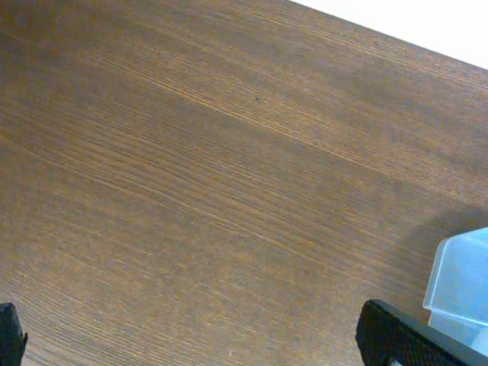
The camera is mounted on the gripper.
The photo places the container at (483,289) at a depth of 31.2 centimeters.
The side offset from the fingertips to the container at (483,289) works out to 25.8 centimeters to the right.
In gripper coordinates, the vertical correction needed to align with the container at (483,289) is 14.0 centimeters down.
